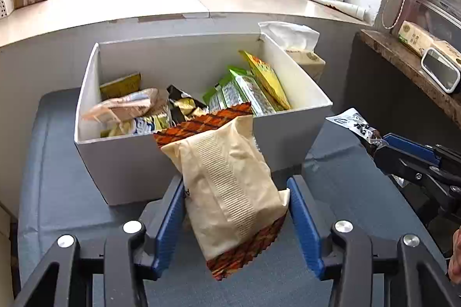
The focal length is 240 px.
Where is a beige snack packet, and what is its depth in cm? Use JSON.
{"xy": [235, 206], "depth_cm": 10.4}
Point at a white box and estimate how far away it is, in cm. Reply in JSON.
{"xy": [127, 168], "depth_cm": 21.8}
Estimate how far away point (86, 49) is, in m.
0.369
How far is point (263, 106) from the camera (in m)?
0.324
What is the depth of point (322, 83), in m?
0.736
